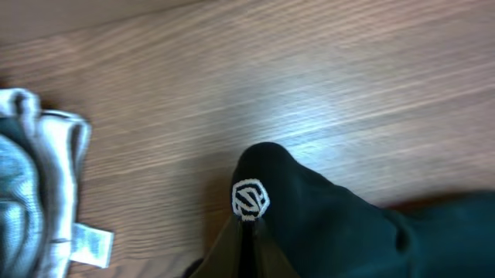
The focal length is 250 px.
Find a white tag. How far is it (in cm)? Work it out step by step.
Pixel: (91, 239)
Opposite edges: (73, 241), (110, 250)
Size in the image = sqrt((110 - 73)^2 + (250 - 241)^2) = 38 px
Physical size ≈ 3.9 cm
Depth = focal length * physical size / size in the image = 250 * 3.9 / 38 = 25.7 cm
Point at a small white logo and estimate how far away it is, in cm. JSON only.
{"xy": [250, 196], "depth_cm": 9.2}
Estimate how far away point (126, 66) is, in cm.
26.7
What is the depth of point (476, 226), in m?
0.225
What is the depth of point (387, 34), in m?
0.258
